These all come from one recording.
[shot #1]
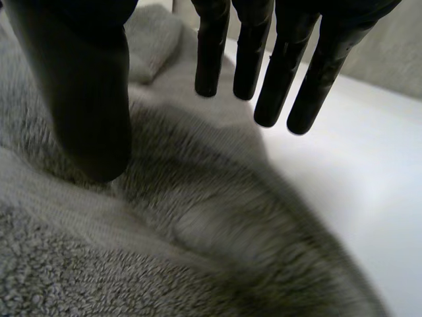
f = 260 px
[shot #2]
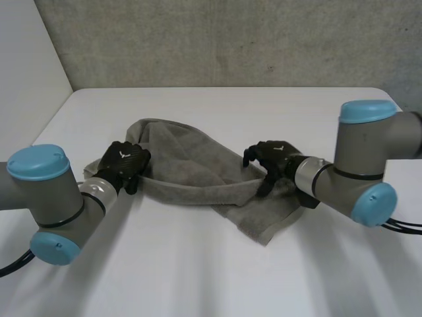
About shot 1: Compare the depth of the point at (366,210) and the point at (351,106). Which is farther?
The point at (351,106).
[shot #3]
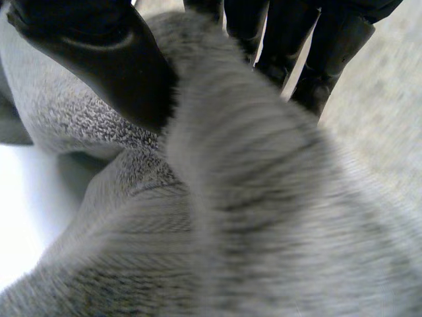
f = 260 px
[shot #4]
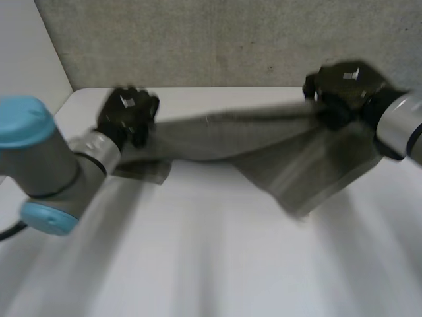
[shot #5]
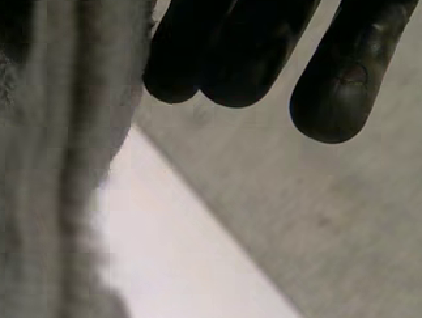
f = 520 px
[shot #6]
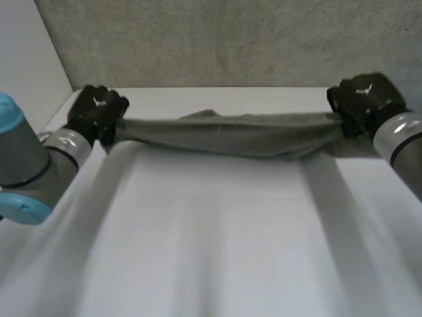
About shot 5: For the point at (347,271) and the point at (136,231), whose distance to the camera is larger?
The point at (347,271).
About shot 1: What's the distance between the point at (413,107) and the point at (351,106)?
13.3 centimetres.
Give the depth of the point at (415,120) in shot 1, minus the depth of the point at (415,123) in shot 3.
-13.4 centimetres.
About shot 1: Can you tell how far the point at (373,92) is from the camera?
46.0 centimetres.
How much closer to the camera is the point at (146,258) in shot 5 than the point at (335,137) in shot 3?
8.2 centimetres.
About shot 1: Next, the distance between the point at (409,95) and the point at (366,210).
40.4 centimetres.
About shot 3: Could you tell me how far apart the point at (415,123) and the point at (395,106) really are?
4.8 centimetres.
